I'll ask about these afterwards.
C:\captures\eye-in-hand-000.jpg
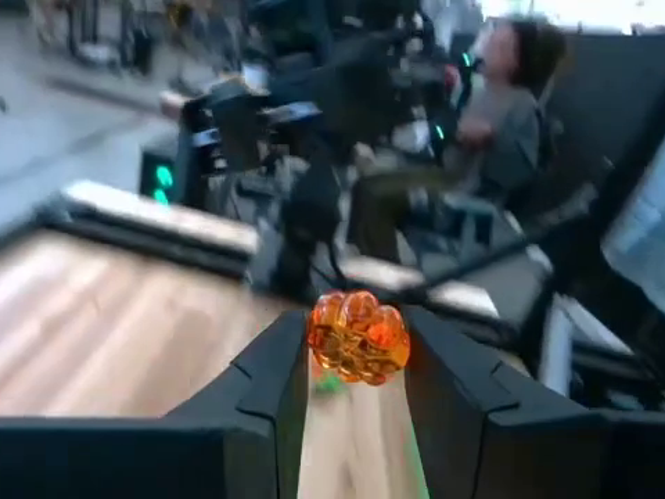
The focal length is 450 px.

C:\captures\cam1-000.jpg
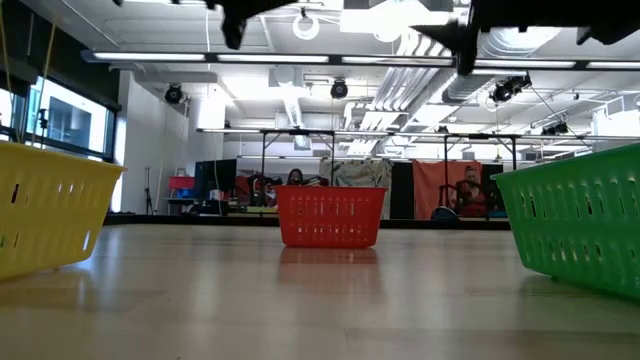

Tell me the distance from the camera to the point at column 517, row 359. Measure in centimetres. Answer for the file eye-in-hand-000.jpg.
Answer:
65.9 cm
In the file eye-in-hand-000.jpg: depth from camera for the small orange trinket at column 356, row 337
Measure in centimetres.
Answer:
9.7 cm
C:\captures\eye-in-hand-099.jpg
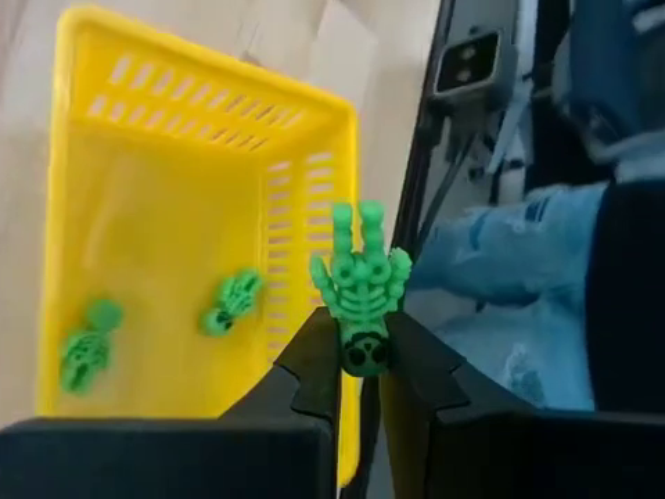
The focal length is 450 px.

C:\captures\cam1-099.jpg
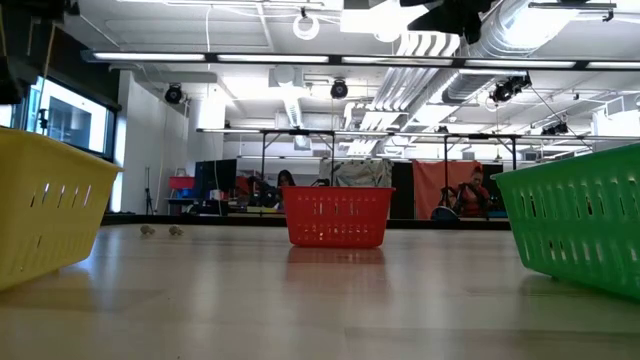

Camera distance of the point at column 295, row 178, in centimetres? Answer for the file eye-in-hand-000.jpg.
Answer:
57.8 cm
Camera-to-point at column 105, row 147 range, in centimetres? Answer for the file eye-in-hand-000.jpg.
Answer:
321.0 cm
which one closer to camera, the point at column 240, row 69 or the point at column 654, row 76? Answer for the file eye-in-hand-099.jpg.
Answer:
the point at column 240, row 69
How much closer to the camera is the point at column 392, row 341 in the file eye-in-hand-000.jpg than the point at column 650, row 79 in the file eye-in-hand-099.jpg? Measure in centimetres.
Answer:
145.4 cm
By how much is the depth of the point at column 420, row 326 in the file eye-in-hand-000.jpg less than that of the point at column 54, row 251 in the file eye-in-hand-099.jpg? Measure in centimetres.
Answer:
2.5 cm
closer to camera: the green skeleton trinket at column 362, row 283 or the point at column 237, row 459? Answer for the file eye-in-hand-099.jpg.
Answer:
the point at column 237, row 459
